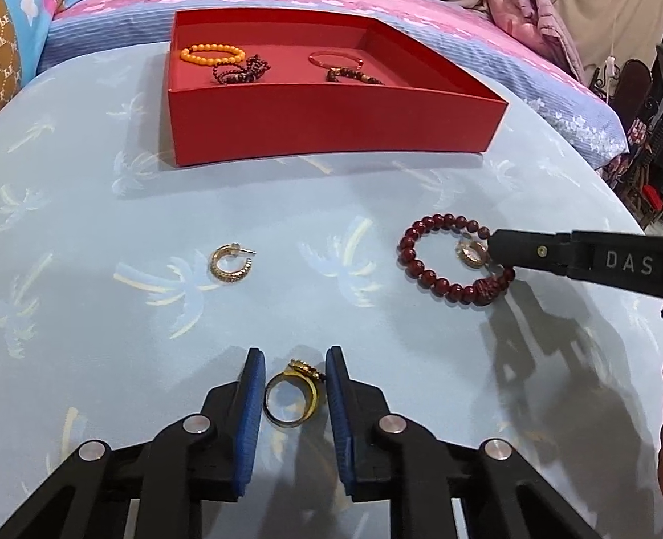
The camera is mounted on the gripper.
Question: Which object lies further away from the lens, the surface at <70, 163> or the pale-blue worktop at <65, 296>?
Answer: The surface at <70, 163> is further.

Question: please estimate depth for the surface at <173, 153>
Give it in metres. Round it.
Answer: Roughly 0.19 metres from the viewpoint.

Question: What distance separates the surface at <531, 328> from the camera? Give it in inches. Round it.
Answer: Estimated at 6 inches.

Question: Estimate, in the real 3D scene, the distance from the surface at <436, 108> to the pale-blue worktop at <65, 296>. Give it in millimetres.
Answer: approx 238 millimetres

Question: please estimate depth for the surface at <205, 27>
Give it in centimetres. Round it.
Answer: It's roughly 29 centimetres from the lens.

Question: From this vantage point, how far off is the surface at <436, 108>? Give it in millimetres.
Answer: Roughly 209 millimetres.

